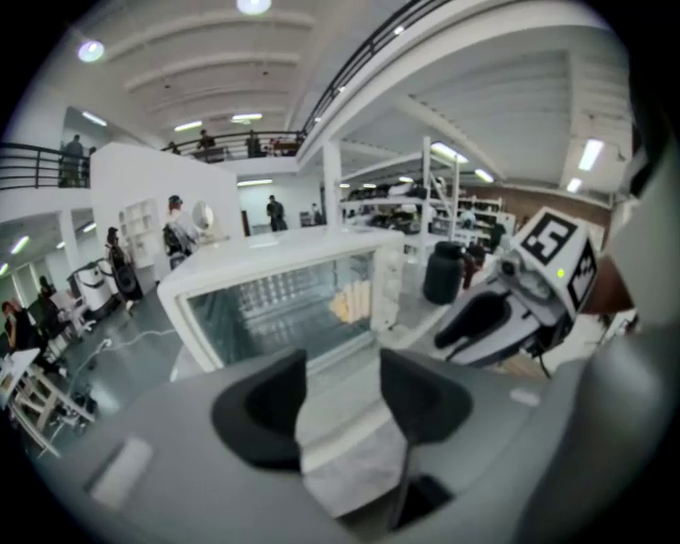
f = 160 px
The spot at (367, 281) vs the spot at (203, 325): is the first one nearer the camera?
a) No
b) Yes
a) No

Seen from the camera, which is farther off, the spot at (401, 374) or the spot at (224, 238)?
a) the spot at (224, 238)
b) the spot at (401, 374)
a) the spot at (224, 238)

I'd like to know which is nearer the camera: the spot at (278, 137) or the spot at (376, 213).
a) the spot at (376, 213)
b) the spot at (278, 137)
a) the spot at (376, 213)

Tell me how far into the scene the spot at (376, 354) sits, measured from the camera.
a) 13.8 in
b) 6.4 in
c) 29.7 in
a) 13.8 in

Say how far the spot at (376, 213) is from the spot at (367, 281).
a) 90.5 in
b) 156.2 in
c) 52.5 in
a) 90.5 in

Work out how far the spot at (224, 238) is from the spot at (401, 374).
a) 74.6 in
b) 153.1 in
c) 314.3 in
d) 645.2 in
b) 153.1 in

